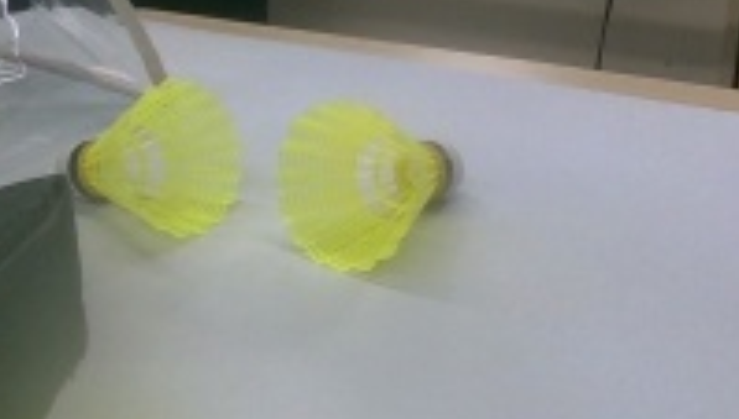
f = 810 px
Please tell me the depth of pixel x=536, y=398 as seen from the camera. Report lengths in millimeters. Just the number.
240

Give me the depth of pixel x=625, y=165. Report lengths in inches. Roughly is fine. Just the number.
15

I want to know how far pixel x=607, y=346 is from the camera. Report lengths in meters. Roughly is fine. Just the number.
0.26

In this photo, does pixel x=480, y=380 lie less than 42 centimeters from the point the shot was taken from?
yes

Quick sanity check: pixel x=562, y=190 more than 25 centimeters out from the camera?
yes

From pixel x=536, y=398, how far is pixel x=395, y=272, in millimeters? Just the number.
82

